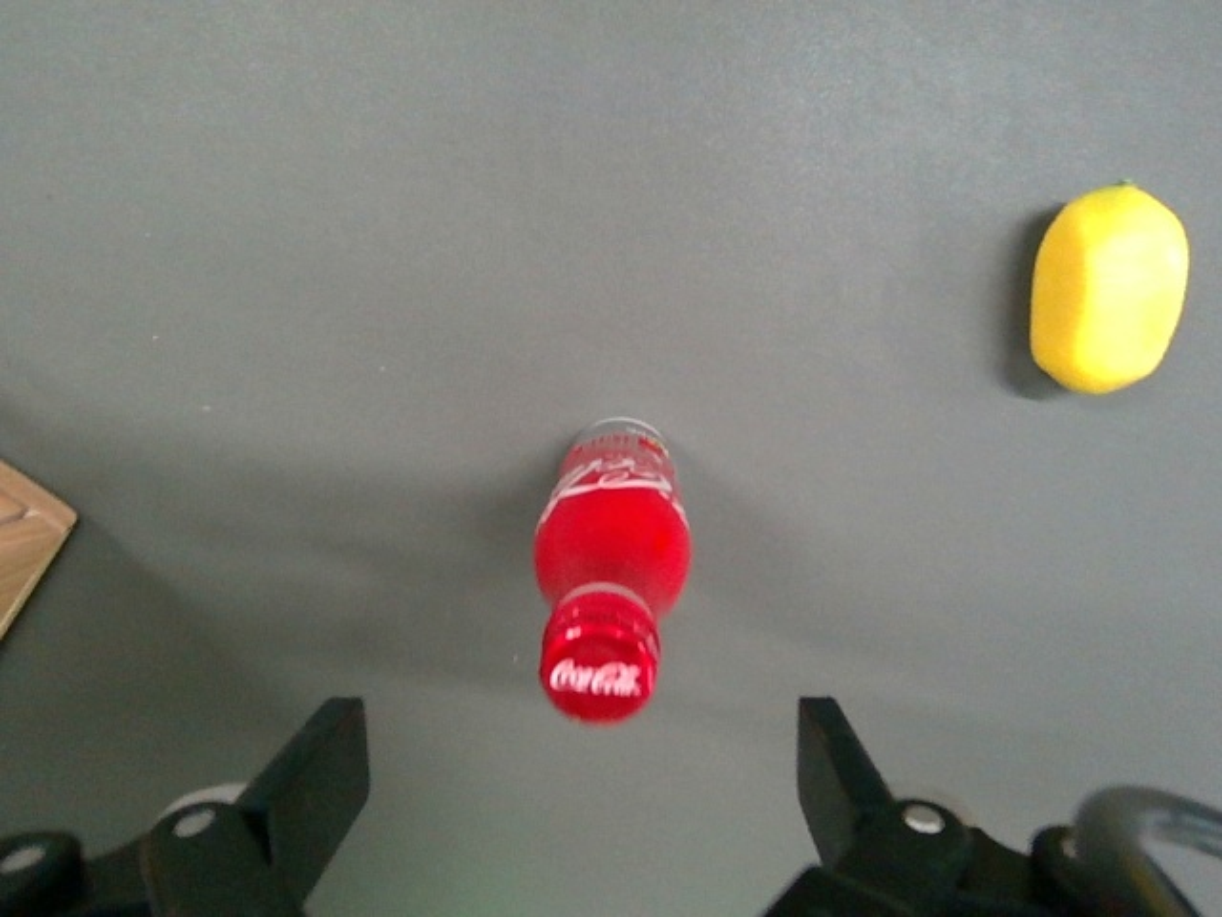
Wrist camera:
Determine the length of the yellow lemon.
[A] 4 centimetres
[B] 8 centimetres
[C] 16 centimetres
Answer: [B] 8 centimetres
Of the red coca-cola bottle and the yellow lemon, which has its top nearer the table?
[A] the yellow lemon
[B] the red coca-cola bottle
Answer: [A] the yellow lemon
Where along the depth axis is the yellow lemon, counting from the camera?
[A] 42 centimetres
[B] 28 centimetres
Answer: [B] 28 centimetres
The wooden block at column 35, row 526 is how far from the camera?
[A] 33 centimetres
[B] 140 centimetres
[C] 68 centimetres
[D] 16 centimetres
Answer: [A] 33 centimetres
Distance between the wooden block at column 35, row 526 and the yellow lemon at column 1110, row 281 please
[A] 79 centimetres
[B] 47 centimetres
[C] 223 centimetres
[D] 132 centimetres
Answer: [B] 47 centimetres
